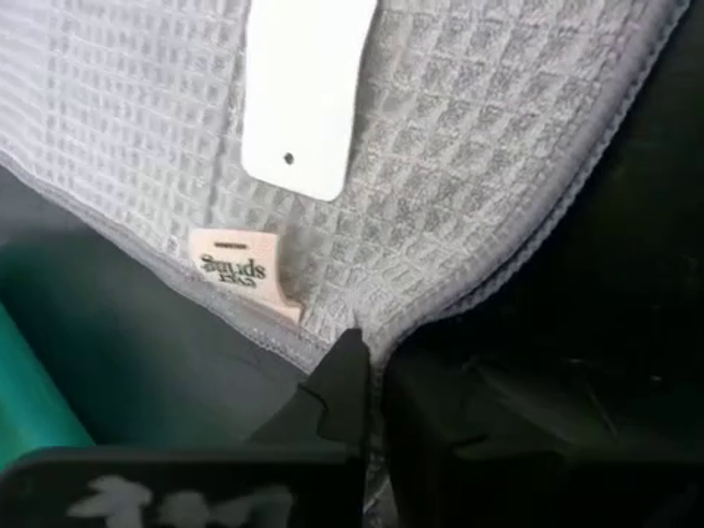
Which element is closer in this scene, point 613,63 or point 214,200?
point 613,63

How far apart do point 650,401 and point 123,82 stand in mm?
170

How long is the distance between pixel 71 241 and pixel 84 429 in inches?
3.99

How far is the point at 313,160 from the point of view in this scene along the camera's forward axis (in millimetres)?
118

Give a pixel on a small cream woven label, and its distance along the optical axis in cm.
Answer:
[244, 272], 13.6 cm

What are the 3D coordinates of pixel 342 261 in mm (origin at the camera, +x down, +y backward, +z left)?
(-1, -120, 3)

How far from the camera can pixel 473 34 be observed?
0.301 ft

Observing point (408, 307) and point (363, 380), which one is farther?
point (408, 307)

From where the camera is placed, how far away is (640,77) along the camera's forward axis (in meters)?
0.081

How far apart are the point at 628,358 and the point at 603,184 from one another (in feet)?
0.108

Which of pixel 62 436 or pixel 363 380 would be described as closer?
pixel 363 380

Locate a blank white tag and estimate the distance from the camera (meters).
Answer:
(304, 91), 0.114 meters

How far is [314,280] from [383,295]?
0.071 feet

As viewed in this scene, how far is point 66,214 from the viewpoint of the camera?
0.199 m

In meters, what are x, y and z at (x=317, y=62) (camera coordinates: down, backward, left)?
(-0.047, -0.111, 0.008)

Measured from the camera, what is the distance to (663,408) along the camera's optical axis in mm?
90

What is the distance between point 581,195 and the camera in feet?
0.297

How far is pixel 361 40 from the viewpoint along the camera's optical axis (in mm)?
103

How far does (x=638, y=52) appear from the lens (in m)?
0.080
